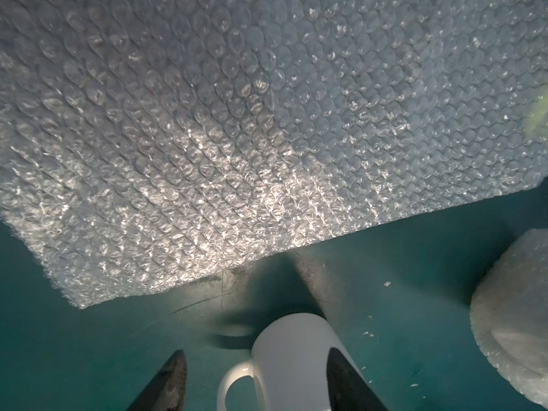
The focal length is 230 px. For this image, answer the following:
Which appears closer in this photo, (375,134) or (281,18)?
(281,18)

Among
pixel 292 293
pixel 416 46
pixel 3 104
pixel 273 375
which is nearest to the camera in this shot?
pixel 3 104

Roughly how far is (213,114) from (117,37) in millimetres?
54

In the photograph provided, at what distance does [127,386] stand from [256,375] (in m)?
0.12

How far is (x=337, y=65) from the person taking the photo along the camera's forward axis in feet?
0.45

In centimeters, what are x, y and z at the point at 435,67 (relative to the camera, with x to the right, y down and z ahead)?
(10.0, -8.1, 15.4)

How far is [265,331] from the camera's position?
200 millimetres

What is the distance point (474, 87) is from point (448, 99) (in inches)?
0.75

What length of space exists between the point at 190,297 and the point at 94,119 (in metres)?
0.13

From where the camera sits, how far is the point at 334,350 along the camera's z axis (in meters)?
0.09

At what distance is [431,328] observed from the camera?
0.917 feet

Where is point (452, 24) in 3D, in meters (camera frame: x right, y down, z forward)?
(0.105, -0.100, 0.146)

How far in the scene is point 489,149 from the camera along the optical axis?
191 mm

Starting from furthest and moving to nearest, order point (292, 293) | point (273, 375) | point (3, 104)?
point (292, 293)
point (273, 375)
point (3, 104)

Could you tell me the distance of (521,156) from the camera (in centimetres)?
20.1

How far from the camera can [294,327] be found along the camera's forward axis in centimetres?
19.2

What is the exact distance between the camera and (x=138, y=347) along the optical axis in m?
0.18

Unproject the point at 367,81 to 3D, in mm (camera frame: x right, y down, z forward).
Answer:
(56, -70, 146)

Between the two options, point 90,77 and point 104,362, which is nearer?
point 90,77

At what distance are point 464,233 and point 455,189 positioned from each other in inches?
2.17

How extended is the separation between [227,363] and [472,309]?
262 millimetres

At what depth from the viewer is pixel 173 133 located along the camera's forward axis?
125 mm

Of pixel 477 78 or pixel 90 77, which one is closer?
pixel 90 77
